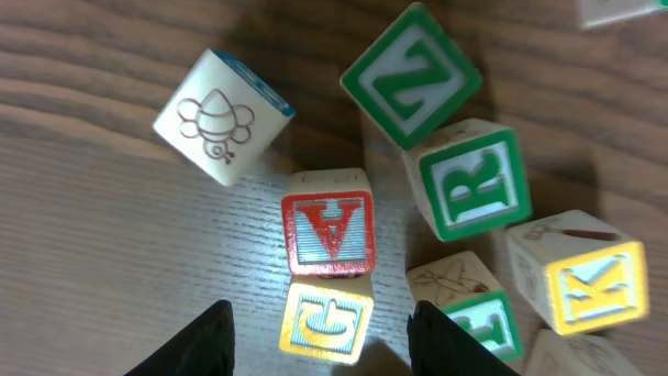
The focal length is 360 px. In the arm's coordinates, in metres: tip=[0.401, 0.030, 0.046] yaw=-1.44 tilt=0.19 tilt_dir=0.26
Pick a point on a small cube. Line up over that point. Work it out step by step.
Small cube: at (330, 303)
Going straight down, the gripper lands at: (318, 275)
Gap right in the image ~ 0.004 m
Gap up in the image ~ -0.011 m
Image right, in the arm's axes = (cos(yaw), sin(yaw)) = (cos(-1.44), sin(-1.44)) = (0.130, -0.991)
Image up, in the arm's axes = (-sin(yaw), cos(yaw)) = (0.991, 0.130)
Move = gap right * image right + gap up * image up = 0.004 * (0.130, -0.991) + (-0.011) * (0.991, 0.130) = (-0.010, -0.005) m
New position = tip + move = (0.401, 0.030) + (-0.010, -0.005) = (0.391, 0.025) m
Distance to move = sqrt((-0.010)**2 + (-0.005)**2) = 0.011 m
Lined up before moving (within 0.02 m)? 0.011 < 0.02, so yes
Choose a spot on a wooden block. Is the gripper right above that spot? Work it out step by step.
Wooden block: at (578, 262)
Going straight down, the gripper lands at: (318, 275)
Gap right in the image ~ 0.084 m
Gap up in the image ~ 0.008 m
Image right, in the arm's axes = (cos(yaw), sin(yaw)) = (cos(-1.44), sin(-1.44)) = (0.130, -0.991)
Image up, in the arm's axes = (-sin(yaw), cos(yaw)) = (0.991, 0.130)
Move = gap right * image right + gap up * image up = 0.084 * (0.130, -0.991) + 0.008 * (0.991, 0.130) = (0.019, -0.082) m
New position = tip + move = (0.401, 0.030) + (0.019, -0.082) = (0.420, -0.052) m
Distance to move = sqrt(0.019**2 + (-0.082)**2) = 0.084 m
Lined up (within 0.02 m)? 0.084 >= 0.02, so no
